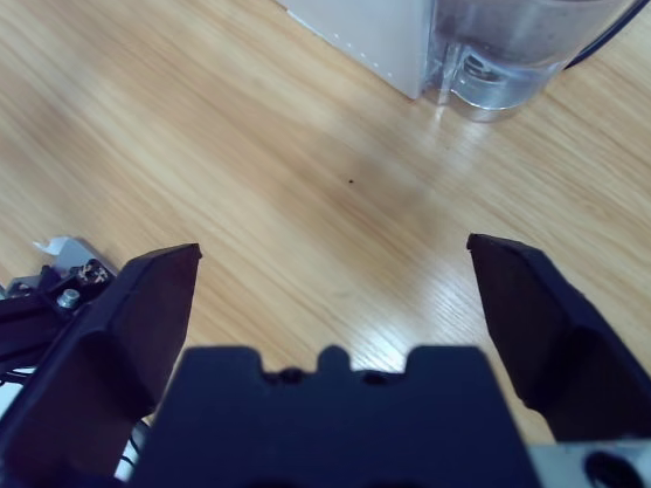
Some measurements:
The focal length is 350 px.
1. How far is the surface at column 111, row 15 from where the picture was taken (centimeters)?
Looks like 32 cm.
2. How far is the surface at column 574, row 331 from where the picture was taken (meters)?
It's about 0.07 m away.
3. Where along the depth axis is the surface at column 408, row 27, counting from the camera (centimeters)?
Roughly 18 cm.
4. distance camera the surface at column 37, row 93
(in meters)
Depth: 0.35 m.
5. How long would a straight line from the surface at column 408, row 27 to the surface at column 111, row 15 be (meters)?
approx 0.29 m
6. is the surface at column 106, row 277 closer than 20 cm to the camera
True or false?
false
